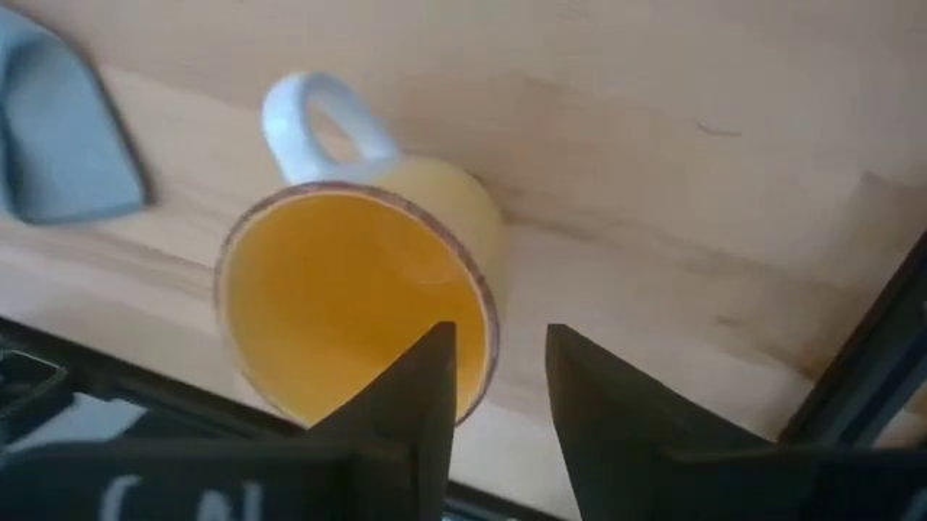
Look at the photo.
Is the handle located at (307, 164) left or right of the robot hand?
I'd say left.
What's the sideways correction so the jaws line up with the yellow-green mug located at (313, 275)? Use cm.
That's 6 cm to the left.
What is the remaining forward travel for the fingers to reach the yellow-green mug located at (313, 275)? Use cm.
4 cm along the approach axis.
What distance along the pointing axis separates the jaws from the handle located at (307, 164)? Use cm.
Still 4 cm.
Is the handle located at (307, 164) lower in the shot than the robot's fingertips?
No.
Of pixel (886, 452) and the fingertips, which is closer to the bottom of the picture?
Pixel (886, 452) is nearer the bottom of the picture than the fingertips.
